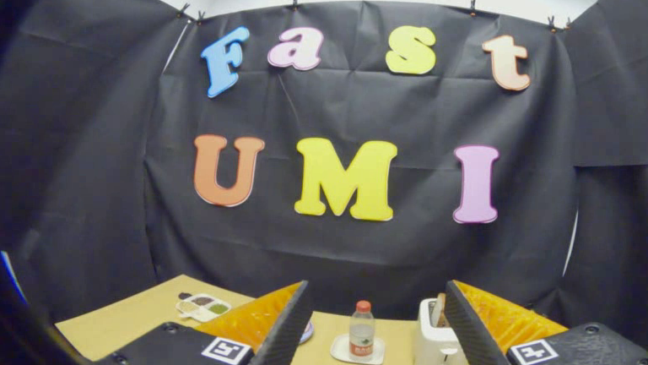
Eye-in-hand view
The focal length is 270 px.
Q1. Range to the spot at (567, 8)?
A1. That's 721mm.

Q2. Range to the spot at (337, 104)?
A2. That's 976mm.

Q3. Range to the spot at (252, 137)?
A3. That's 1050mm.

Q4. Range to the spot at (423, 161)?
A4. That's 900mm.

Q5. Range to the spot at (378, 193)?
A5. That's 932mm.

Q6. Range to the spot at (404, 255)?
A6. That's 882mm.

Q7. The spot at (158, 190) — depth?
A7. Estimated at 1061mm.

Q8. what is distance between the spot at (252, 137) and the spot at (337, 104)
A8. The distance is about 364mm.

